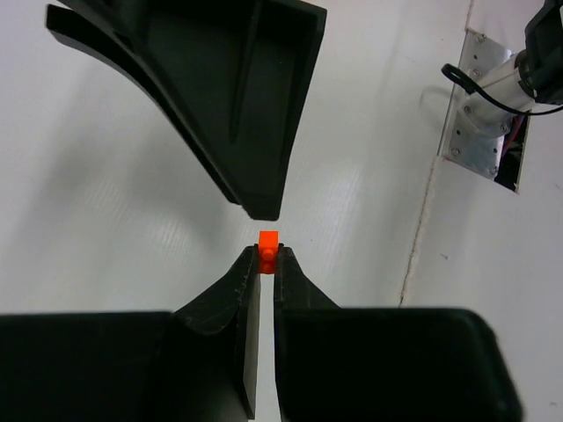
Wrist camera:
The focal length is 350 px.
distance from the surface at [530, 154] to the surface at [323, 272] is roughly 348 mm
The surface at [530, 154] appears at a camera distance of 474 mm.
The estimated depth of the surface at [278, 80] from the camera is 135 mm.
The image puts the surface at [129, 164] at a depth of 341 mm.
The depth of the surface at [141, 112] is 352 mm.
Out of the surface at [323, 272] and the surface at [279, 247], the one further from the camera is the surface at [323, 272].
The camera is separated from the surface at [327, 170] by 396 mm.
